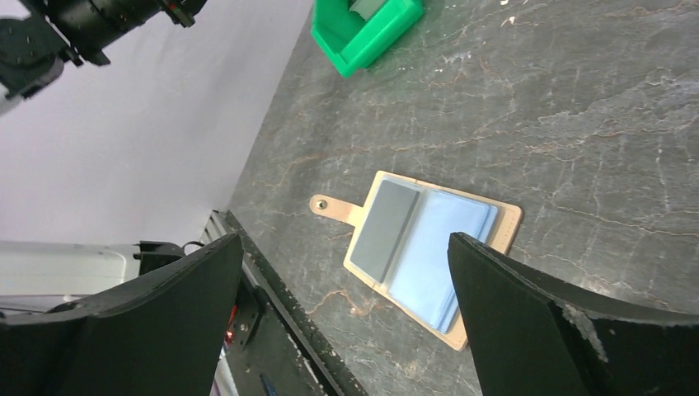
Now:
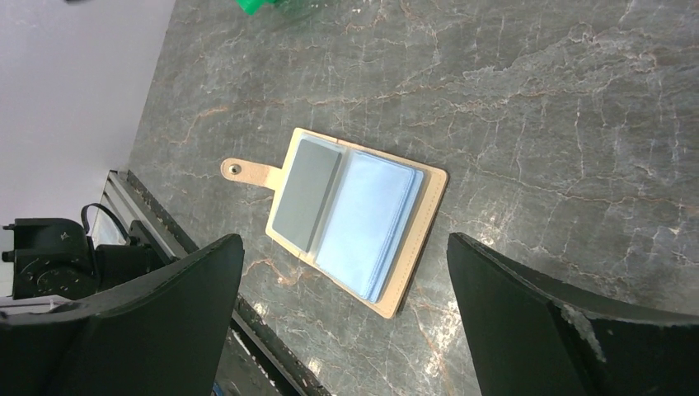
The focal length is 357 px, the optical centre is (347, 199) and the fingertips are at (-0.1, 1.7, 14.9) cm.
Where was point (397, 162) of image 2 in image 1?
[472, 199]
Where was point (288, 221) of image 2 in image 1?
[364, 254]
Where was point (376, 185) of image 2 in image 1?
[450, 219]
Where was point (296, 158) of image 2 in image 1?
[377, 197]
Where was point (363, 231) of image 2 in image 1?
[436, 263]
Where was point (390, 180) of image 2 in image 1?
[464, 215]
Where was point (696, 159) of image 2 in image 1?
out of view
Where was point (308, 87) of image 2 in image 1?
[392, 136]
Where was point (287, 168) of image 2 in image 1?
[368, 206]
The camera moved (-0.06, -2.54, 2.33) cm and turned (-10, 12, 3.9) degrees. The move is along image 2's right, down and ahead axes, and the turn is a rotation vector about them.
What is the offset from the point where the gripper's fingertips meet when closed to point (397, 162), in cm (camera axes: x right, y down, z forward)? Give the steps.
Match in image 1: (472, 199)
Lens distortion: small
With the camera's turn undone = (472, 199) rotated by (10, -12, -3.9) degrees = (392, 132)
Disparity in y = 132 - 162 = -30 px
Pixels from centre = 132 - 199 = -67 px
Depth = (focal length * move down - pixels from centre * move ahead) / disparity = (357 * (-2.54) - (-67) * 2.33) / (-30) = (-906.78 - (-156.11)) / (-30) = -750.67 / (-30) = 25.0 cm
Right of the camera = (x - centre x) * depth / focal length = (397 - 347) * 25.0 / 357 = 3.5 cm
Down from the camera = (y - centre y) * depth / focal length = (162 - 199) * 25.0 / 357 = -2.6 cm
Offset = (right, down, depth) - fingertips = (3.5, -2.6, 25.0) - (-0.1, 1.7, 14.9) = (3.6, -4.3, 10.1) cm
Between the fingers? no
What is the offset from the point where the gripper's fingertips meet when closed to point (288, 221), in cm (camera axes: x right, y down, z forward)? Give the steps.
Match in image 1: (364, 254)
Lens distortion: small
With the camera's turn undone = (364, 254) rotated by (10, -12, -3.9) degrees = (290, 193)
Disparity in y = 193 - 221 = -28 px
Pixels from centre = 193 - 199 = -6 px
Depth = (focal length * move down - pixels from centre * move ahead) / disparity = (357 * (-2.54) - (-6) * 2.33) / (-28) = (-906.78 - (-13.98)) / (-28) = -892.8 / (-28) = 31.9 cm
Right of the camera = (x - centre x) * depth / focal length = (288 - 347) * 31.9 / 357 = -5.3 cm
Down from the camera = (y - centre y) * depth / focal length = (221 - 199) * 31.9 / 357 = 2.0 cm
Offset = (right, down, depth) - fingertips = (-5.3, 2.0, 31.9) - (-0.1, 1.7, 14.9) = (-5.2, 0.3, 17.0) cm
Between the fingers? no
